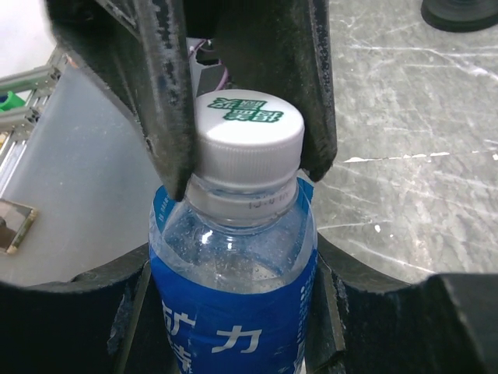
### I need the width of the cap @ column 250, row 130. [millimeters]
22mm

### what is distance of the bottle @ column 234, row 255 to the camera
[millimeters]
76mm

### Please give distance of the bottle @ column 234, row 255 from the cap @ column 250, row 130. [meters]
0.031m

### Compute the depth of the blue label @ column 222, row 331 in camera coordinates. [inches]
3.0in

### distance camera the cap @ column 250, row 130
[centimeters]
6.5cm

